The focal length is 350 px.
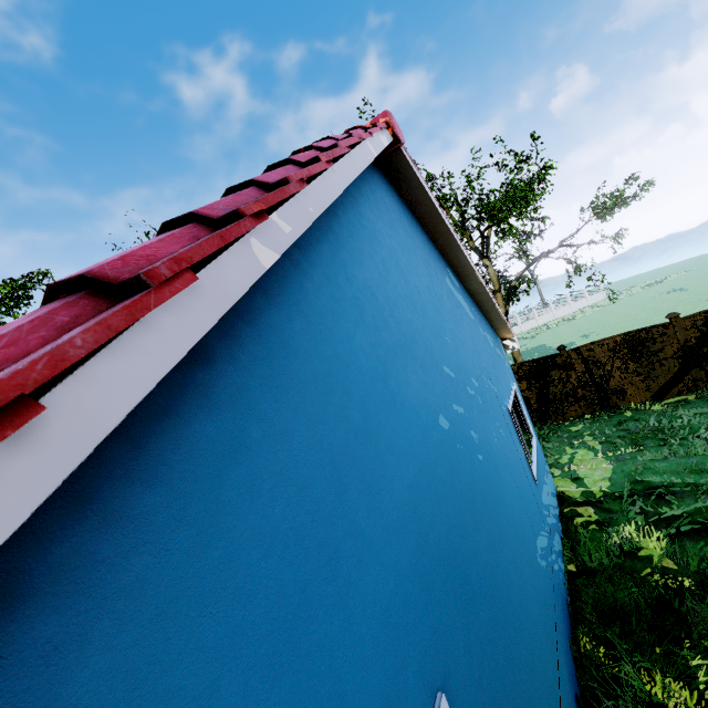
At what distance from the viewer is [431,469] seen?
2668 mm

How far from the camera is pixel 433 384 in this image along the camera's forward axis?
3303mm

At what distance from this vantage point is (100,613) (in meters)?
0.82

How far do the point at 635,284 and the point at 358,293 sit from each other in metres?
73.0

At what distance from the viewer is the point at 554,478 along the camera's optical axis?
29.6 feet

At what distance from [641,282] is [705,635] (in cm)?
7058

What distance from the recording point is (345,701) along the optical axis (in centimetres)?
133

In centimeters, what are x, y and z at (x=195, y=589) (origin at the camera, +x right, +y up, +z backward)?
(-45, -67, -101)

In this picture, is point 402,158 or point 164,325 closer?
point 164,325

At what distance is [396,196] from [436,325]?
172 cm

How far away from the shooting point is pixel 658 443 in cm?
890

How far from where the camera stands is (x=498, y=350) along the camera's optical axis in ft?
24.8

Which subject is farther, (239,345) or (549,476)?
(549,476)

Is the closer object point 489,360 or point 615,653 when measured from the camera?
point 615,653

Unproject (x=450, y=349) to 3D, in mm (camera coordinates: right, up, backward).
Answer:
(1163, 60, -4254)

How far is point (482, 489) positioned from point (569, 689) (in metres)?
2.58

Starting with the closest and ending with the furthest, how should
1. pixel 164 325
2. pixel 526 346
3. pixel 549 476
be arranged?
pixel 164 325
pixel 549 476
pixel 526 346

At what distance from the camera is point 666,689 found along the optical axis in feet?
12.9

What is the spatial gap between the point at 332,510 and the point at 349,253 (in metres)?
1.79

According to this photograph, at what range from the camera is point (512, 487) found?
4.68 m

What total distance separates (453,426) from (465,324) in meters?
2.45

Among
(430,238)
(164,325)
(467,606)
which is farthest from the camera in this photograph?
(430,238)

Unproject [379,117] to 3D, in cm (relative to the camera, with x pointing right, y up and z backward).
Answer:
(28, 252, -377)
